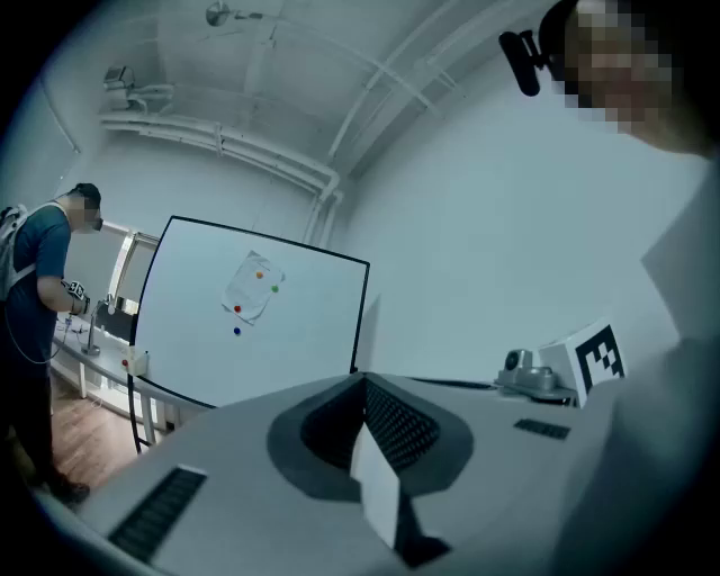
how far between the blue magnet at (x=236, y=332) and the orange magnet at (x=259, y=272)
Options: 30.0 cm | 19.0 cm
30.0 cm
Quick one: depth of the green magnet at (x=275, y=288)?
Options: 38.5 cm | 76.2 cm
76.2 cm
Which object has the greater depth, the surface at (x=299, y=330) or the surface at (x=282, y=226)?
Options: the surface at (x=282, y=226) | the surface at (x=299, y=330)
the surface at (x=282, y=226)
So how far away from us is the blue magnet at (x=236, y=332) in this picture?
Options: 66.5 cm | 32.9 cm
66.5 cm
